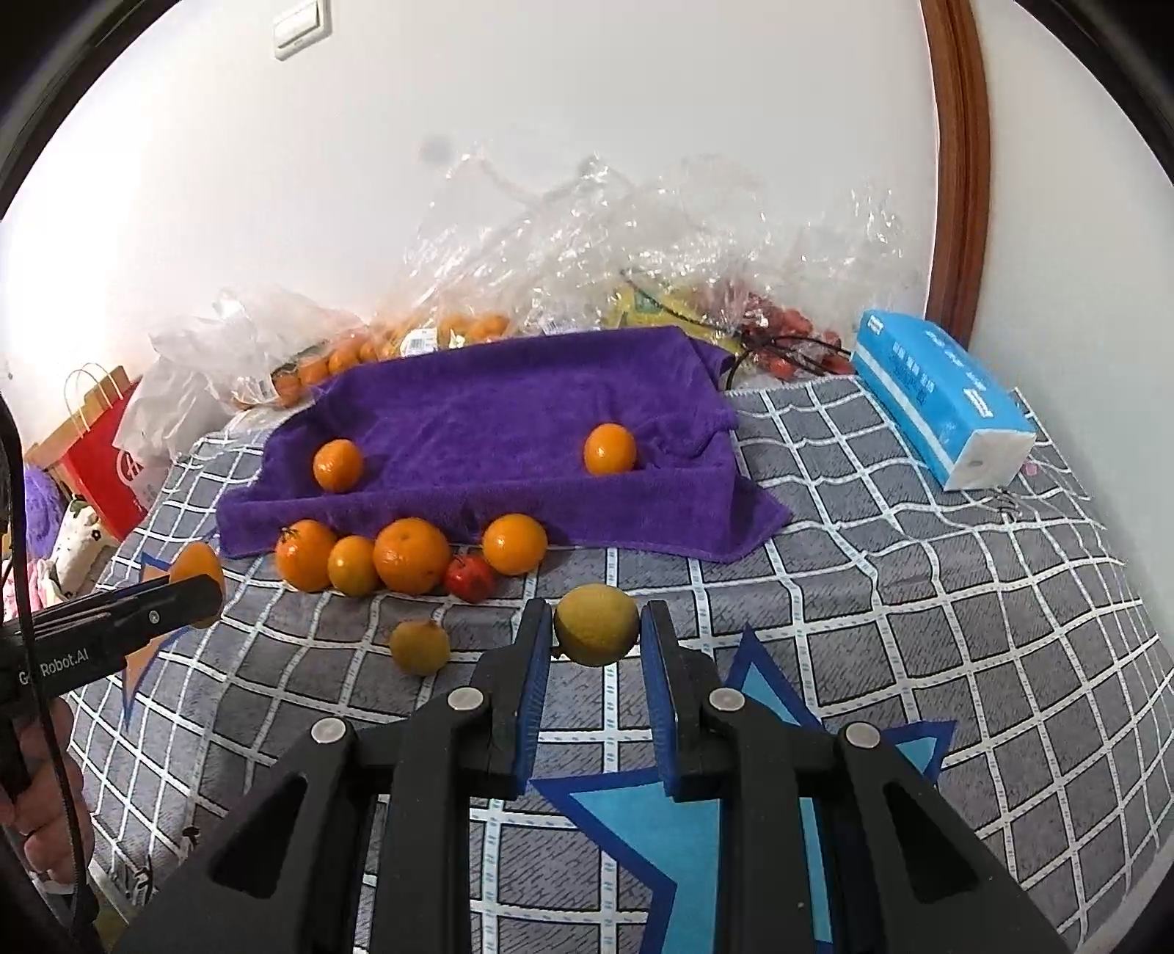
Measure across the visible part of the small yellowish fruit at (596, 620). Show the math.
True size ≈ 2.2 cm
Endpoints: (596, 583), (596, 666)
Apparent size = 666 - 583 = 83 px
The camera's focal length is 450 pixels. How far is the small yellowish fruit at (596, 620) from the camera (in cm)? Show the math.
Depth = focal length × true size / apparent size = 450 × 2.2 / 83 = 11.9 cm
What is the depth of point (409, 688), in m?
0.187
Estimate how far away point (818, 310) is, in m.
0.379
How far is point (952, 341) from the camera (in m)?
0.270
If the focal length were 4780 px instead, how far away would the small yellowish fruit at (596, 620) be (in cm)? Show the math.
Depth = focal length × true size / apparent size = 4780 × 2.2 / 83 = 126.7 cm
